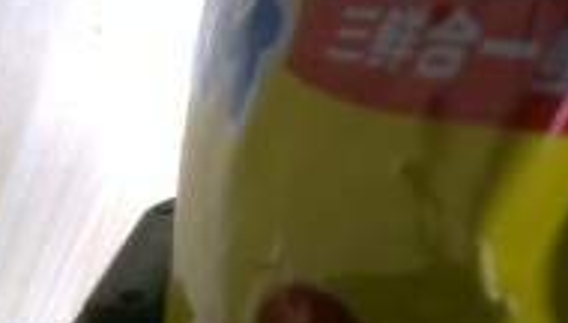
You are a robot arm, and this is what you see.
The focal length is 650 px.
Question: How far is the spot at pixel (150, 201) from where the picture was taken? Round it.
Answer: It's roughly 32 centimeters from the lens.

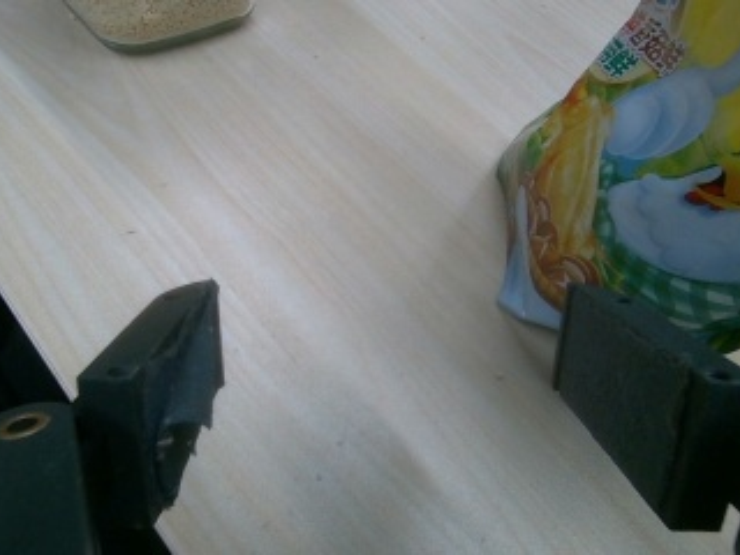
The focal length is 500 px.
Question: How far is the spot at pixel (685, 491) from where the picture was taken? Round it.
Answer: It's roughly 7 centimeters from the lens.

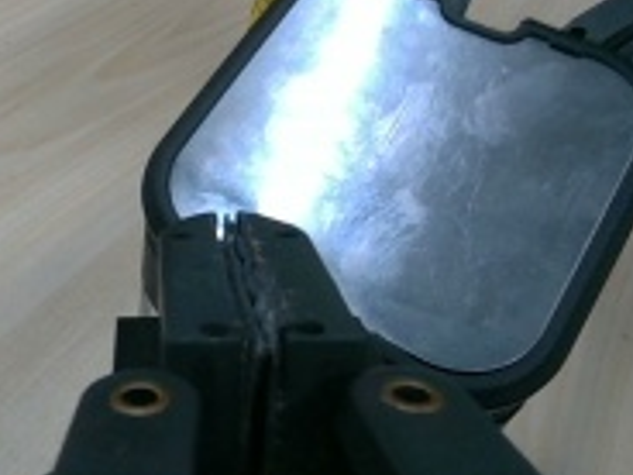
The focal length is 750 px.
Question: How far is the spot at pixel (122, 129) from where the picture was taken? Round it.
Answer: It's roughly 28 centimeters from the lens.

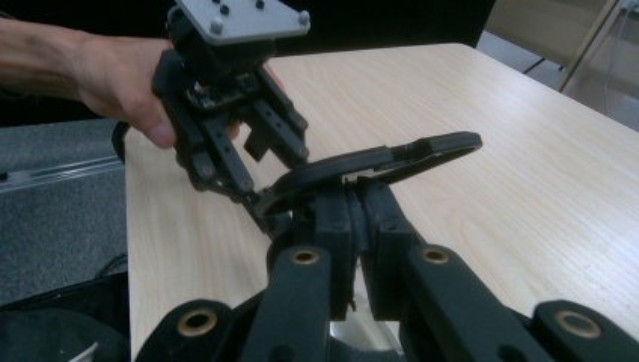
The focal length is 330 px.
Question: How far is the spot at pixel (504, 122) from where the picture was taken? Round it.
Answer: It's roughly 41 centimeters from the lens.

